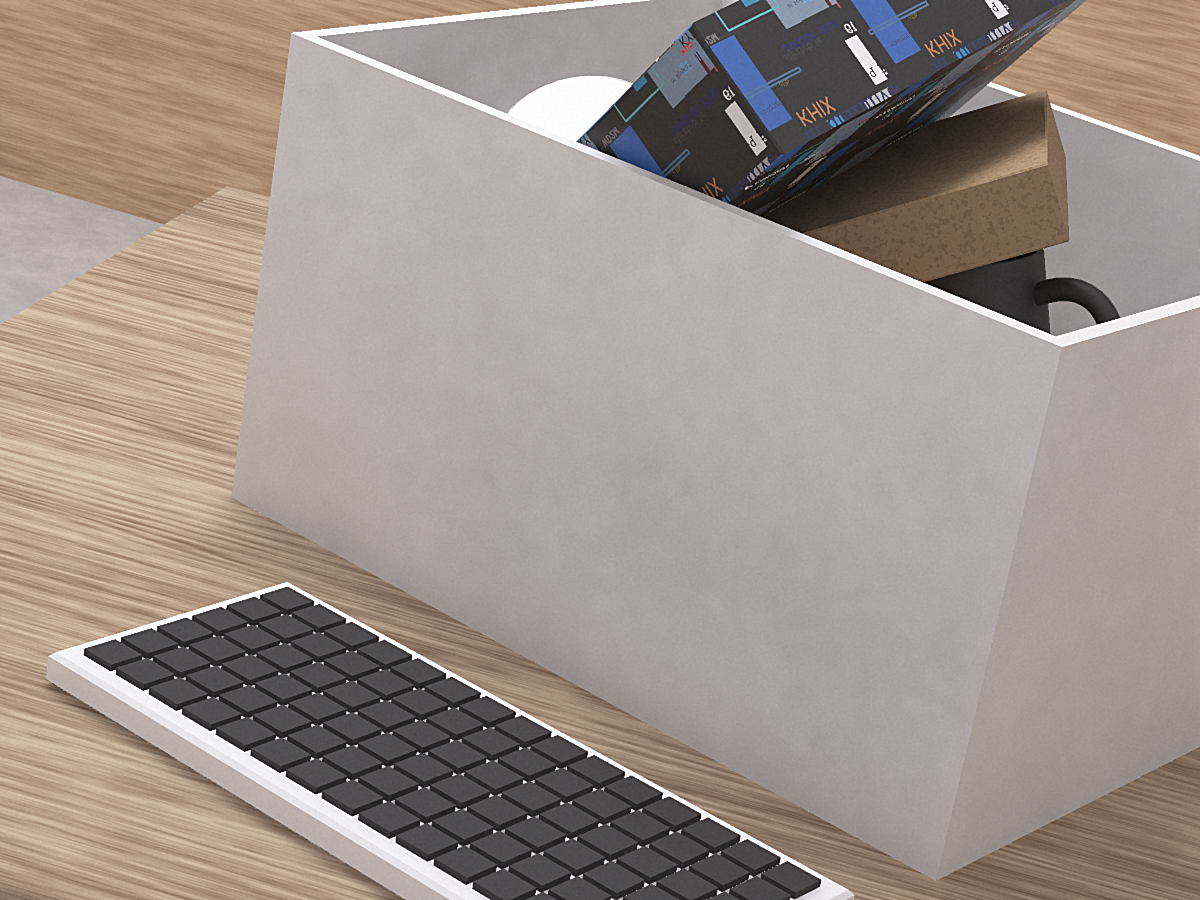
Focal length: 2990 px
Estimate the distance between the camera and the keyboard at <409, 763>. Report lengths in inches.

44

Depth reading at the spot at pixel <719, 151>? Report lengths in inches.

45

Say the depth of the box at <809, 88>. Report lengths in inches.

45

